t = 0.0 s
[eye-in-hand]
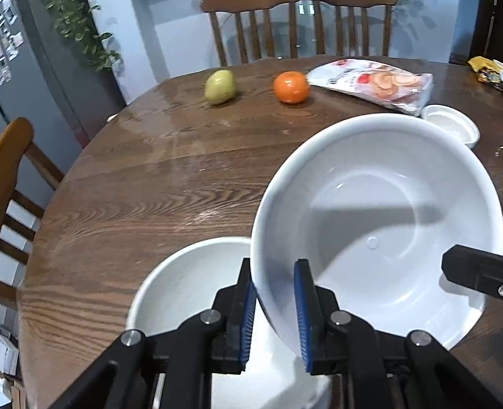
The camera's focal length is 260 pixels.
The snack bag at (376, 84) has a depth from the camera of 357 mm.
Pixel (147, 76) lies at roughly 1193 mm from the camera.
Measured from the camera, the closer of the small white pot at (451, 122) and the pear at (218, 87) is the small white pot.
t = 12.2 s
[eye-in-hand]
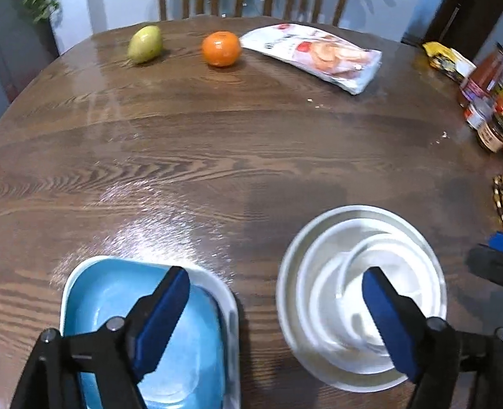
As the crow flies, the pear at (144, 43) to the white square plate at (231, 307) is 381 mm.
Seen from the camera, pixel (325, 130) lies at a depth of 312 mm.
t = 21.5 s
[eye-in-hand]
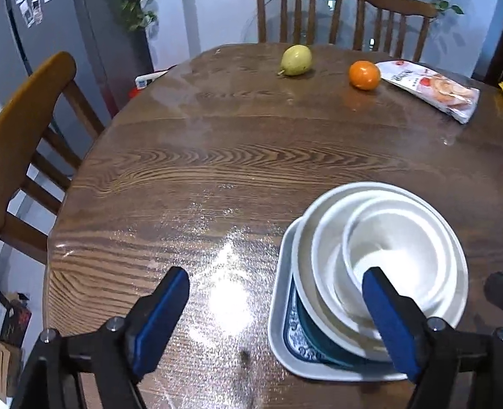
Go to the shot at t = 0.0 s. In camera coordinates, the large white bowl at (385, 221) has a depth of 129 mm.
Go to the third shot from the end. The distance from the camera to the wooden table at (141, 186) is 352 mm.
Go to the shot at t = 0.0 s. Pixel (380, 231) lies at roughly 130 mm from the camera.
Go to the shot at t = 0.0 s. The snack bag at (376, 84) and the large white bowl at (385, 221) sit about 332 mm from each other.
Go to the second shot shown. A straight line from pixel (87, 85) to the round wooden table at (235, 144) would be 280 mm long.
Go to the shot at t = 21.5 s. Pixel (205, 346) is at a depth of 196 mm.
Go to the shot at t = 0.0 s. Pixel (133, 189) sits 352 mm from the camera.
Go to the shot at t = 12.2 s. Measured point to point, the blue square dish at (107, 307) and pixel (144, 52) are 353 mm apart.
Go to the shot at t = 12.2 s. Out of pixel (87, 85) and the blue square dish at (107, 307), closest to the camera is the blue square dish at (107, 307).
